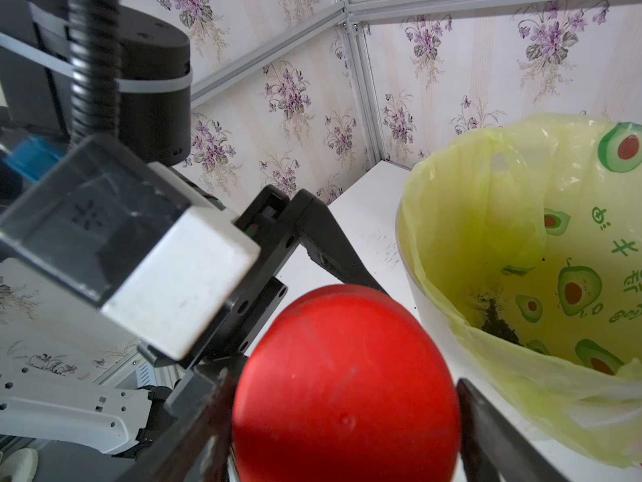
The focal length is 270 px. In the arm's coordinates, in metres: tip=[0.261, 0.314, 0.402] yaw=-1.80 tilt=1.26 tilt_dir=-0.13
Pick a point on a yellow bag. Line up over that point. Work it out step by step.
Yellow bag: pixel (578, 188)
Going straight down, the gripper lands at: (342, 394)
Gap right in the picture ~ 0.229 m
Gap up in the picture ~ 0.223 m
Picture right, in the arm's axes = (cos(yaw), sin(yaw)) = (cos(-1.80), sin(-1.80)) = (-0.227, -0.974)
Picture up, in the arm's axes = (-sin(yaw), cos(yaw)) = (0.974, -0.227)
Move = gap right * picture right + gap up * picture up = 0.229 * (-0.227, -0.974) + 0.223 * (0.974, -0.227) = (0.165, -0.274) m
Goal = tip + move = (0.261, 0.314) + (0.165, -0.274) = (0.426, 0.040) m
Length of the move = sqrt(0.165**2 + (-0.274)**2) = 0.320 m
Lined up before moving (within 0.02 m)? 0.320 >= 0.02, so no
